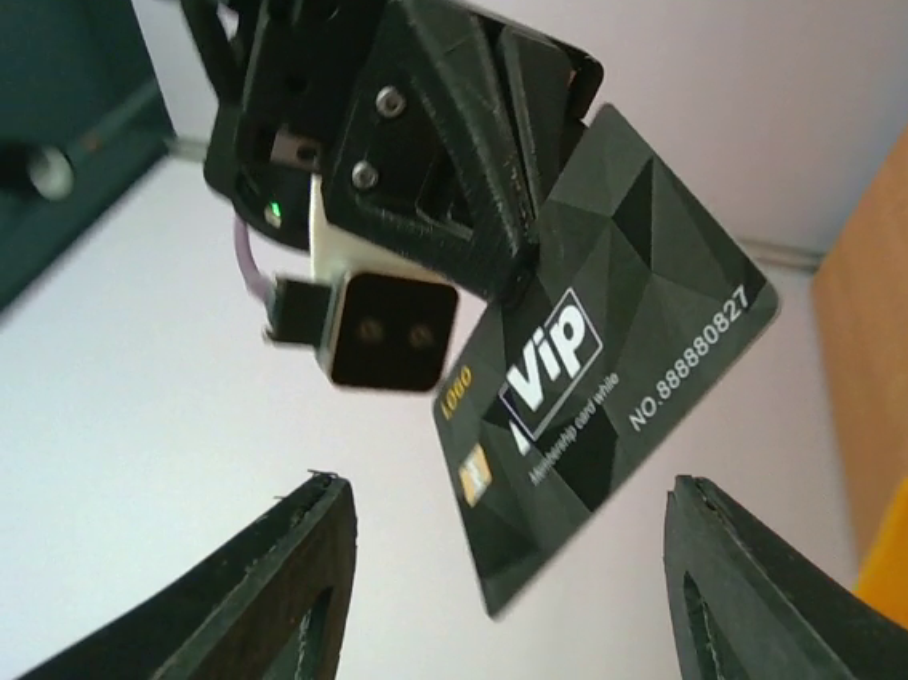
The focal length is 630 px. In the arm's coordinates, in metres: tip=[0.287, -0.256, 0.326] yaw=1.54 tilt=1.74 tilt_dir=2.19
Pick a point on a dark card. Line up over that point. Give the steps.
Dark card: at (570, 383)
Going straight down, the gripper lands: right of the picture
Error right in the picture ≈ 0.024 m, ignoring height (the point only appears left of the landing spot because of the viewpoint)
Error up in the picture ≈ 0.004 m
Picture right, in the arm's axes = (cos(yaw), sin(yaw)) = (cos(1.54), sin(1.54)) = (0.031, 1.000)
Picture up, in the arm's axes = (-sin(yaw), cos(yaw)) = (-1.000, 0.031)
Move = error right × picture right + error up × picture up = 0.024 × (0.031, 1.000) + 0.004 × (-1.000, 0.031) = (-0.003, 0.024) m
Goal = tip + move = (0.287, -0.256) + (-0.003, 0.024) = (0.284, -0.232) m
Distance to move = √((-0.003)² + 0.024²) = 0.024 m
Lined up already (within 0.02 m)? 0.024 ≥ 0.02, so no
